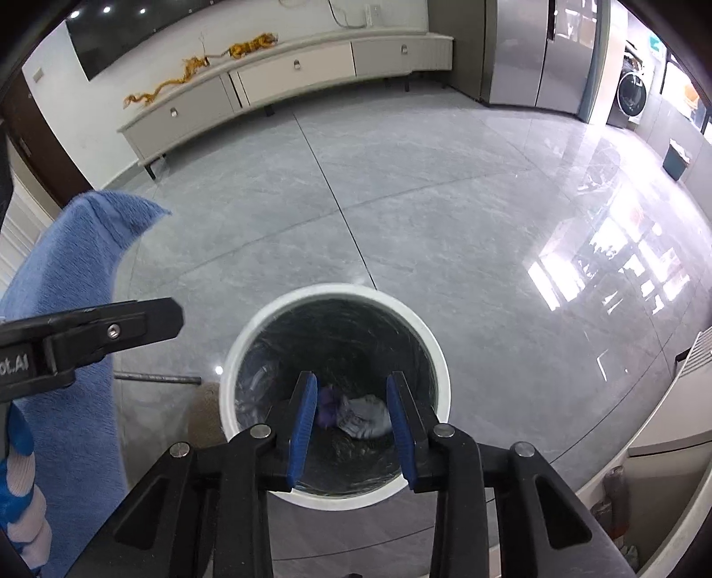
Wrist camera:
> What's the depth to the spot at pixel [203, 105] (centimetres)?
90.5 cm.
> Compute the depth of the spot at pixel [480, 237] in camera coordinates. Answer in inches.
26.1 in.
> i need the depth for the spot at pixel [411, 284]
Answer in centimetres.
62.3 cm.
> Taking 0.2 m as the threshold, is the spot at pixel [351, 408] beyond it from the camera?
Yes.
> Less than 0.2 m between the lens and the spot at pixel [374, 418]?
No.
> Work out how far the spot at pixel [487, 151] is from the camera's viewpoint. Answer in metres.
0.849 m.
